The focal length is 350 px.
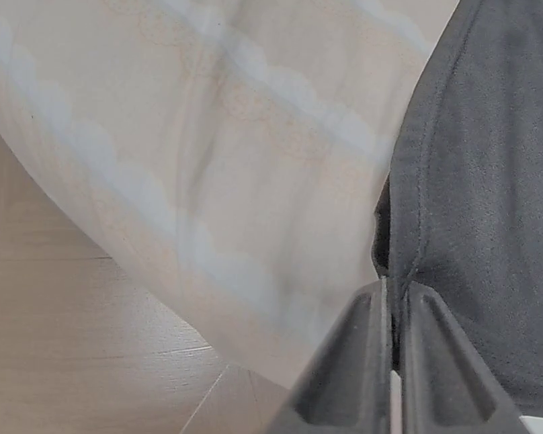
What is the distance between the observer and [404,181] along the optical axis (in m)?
0.13

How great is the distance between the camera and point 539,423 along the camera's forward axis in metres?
0.12

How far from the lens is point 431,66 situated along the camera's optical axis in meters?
0.16

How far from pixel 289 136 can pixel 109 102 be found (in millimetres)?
78

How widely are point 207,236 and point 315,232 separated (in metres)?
0.04

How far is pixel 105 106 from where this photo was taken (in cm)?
14.5

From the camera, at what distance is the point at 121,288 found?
1.799ft

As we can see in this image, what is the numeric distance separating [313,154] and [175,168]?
0.06 metres

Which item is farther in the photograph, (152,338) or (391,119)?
(152,338)

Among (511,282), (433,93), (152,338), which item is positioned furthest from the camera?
(152,338)

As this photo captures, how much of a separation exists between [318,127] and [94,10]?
0.405 feet

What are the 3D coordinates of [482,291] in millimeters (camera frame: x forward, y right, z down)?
(128, 82, 35)

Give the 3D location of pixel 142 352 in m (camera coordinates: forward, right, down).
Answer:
(0.532, -0.192, 0.199)

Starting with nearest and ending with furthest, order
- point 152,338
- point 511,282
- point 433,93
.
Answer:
point 511,282, point 433,93, point 152,338

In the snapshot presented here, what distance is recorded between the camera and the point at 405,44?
0.16 m

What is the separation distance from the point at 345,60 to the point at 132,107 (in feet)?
0.33

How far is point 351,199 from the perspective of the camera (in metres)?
0.14

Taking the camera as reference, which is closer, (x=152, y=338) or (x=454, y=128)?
(x=454, y=128)

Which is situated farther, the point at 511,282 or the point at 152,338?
the point at 152,338

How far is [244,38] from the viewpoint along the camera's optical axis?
0.15 m

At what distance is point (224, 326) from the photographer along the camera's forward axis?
0.15 meters

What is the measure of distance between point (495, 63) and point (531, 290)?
0.13m

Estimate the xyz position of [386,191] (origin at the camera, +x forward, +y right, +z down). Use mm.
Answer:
(140, 46, -9)
